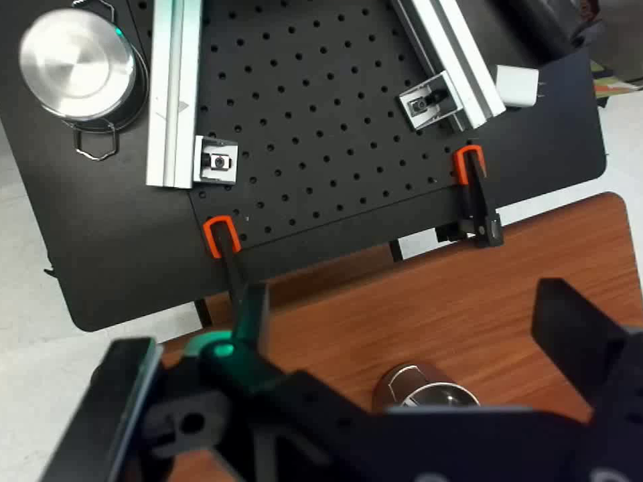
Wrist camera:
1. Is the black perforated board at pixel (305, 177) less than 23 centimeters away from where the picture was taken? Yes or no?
no
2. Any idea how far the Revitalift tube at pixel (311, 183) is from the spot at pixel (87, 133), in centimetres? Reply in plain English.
The camera can't see the Revitalift tube from here.
